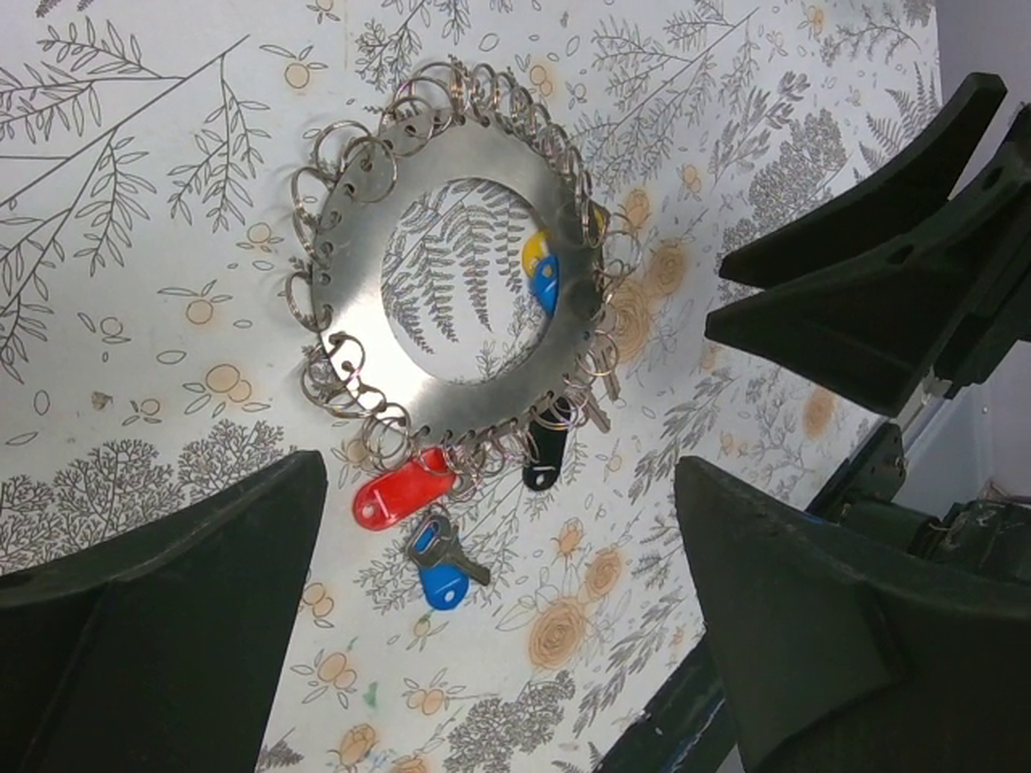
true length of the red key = 4 cm.
